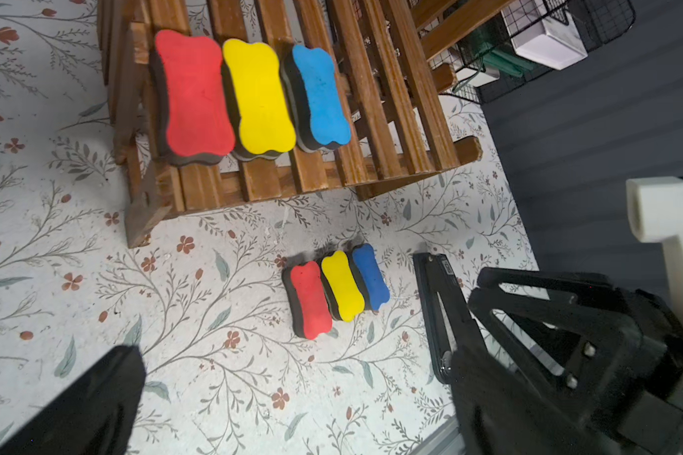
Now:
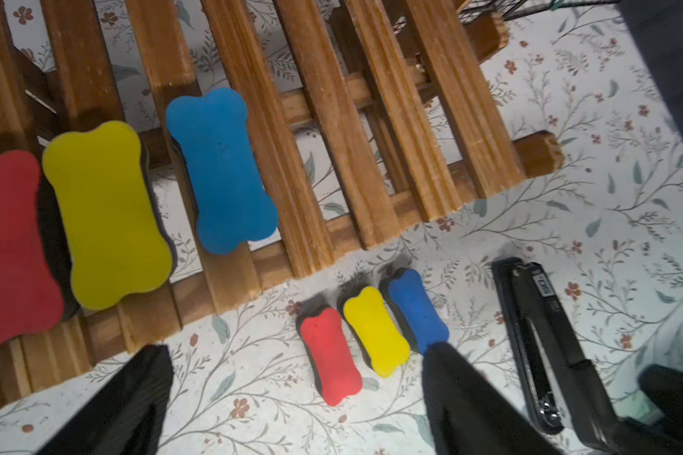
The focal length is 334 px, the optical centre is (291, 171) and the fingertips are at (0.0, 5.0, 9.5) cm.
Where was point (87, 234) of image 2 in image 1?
[249, 103]
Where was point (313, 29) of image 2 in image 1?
[356, 39]
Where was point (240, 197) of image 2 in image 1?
[331, 115]
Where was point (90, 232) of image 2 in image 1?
[251, 103]
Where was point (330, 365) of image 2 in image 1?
[310, 306]
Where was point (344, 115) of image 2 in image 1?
[372, 96]
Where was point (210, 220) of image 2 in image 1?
[317, 122]
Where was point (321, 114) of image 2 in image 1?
[361, 90]
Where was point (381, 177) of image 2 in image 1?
[391, 140]
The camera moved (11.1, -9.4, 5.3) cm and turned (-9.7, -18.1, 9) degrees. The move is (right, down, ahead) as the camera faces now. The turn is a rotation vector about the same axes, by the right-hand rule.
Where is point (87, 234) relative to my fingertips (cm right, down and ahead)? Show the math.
In image 1: (249, 103)
Lens distortion: small
Corrected for the turn = (249, 103) rotated by (9.7, 18.1, -9) degrees = (340, 40)
Parallax in x = 340 - 87 = 253 px
Pixels from centre = 340 - 291 = 49 px
Depth = (focal length * move right - pixels from centre * move ahead) / parallax = (334 * 11.1 - 49 * 5.3) / 253 = (3707.4 - 259.7) / 253 = 3447.7 / 253 = 13.6 cm
Right of the camera ~ -8.3 cm
Down from the camera ~ 2.4 cm
From the fingertips = (right, down, depth) - fingertips = (-8.3, 2.4, 13.6) - (0.0, 5.0, 9.5) = (-8.3, -2.6, 4.1) cm
Between the fingers? no
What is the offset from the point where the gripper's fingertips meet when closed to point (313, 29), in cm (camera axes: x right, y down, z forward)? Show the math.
In image 1: (356, 39)
Lens distortion: small
Corrected for the turn = (356, 39) rotated by (9.7, 18.1, -9) degrees = (457, -73)
Parallax in x = 457 - 313 = 144 px
Pixels from centre = 457 - 291 = 166 px
Depth = (focal length * move right - pixels from centre * move ahead) / parallax = (334 * 11.1 - 166 * 5.3) / 144 = (3707.4 - 879.8) / 144 = 2827.6 / 144 = 19.6 cm
Right of the camera ~ 1.4 cm
Down from the camera ~ -7.9 cm
From the fingertips = (right, down, depth) - fingertips = (1.4, -7.9, 19.6) - (0.0, 5.0, 9.5) = (1.4, -12.9, 10.1) cm
Between the fingers? no
